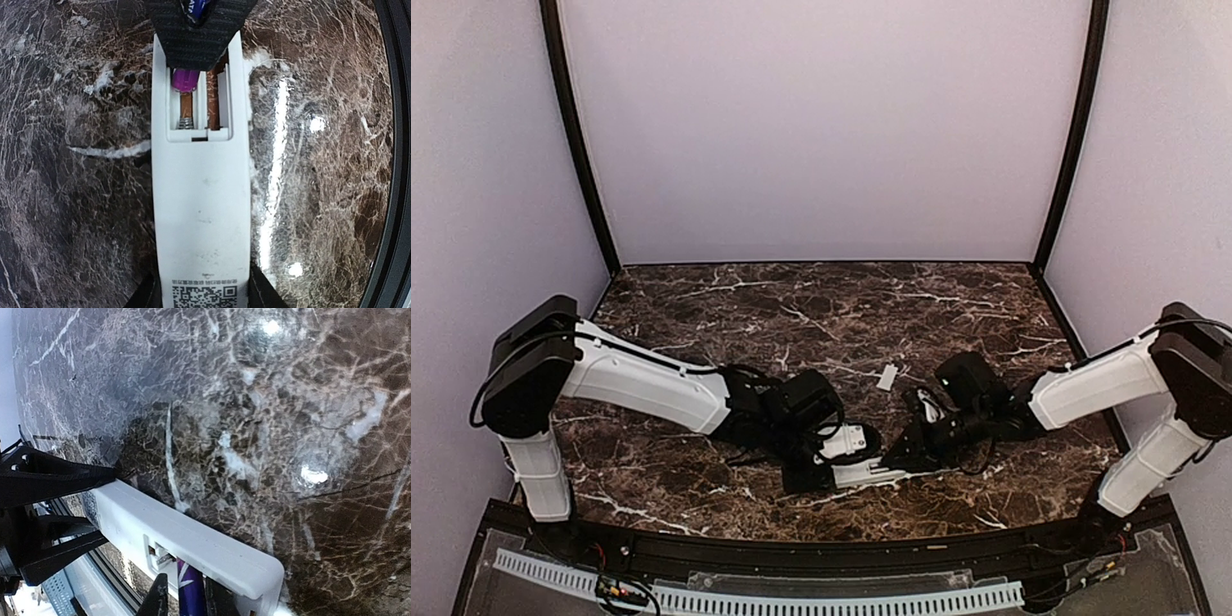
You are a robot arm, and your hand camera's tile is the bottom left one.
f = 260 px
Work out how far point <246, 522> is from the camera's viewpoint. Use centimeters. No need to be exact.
about 9 cm
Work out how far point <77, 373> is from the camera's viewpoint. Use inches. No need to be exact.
about 7 in
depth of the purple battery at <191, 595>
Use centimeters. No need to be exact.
about 8 cm
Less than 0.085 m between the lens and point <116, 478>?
nope
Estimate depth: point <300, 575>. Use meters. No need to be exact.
about 0.08 m
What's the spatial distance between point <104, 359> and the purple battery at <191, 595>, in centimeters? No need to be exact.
about 13 cm
